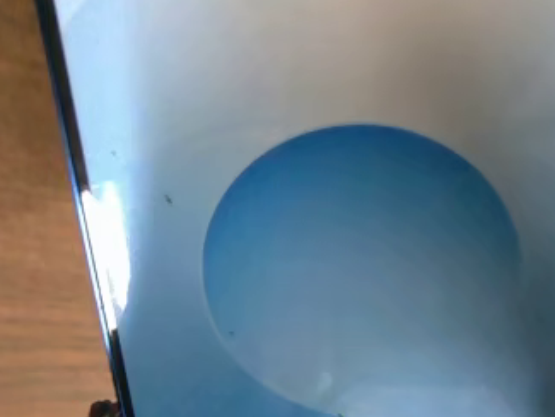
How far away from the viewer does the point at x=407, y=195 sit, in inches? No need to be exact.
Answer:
3 inches
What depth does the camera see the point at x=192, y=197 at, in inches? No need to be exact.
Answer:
3 inches
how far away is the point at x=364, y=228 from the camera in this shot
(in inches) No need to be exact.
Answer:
3 inches
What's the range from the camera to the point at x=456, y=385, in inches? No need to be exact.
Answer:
3 inches
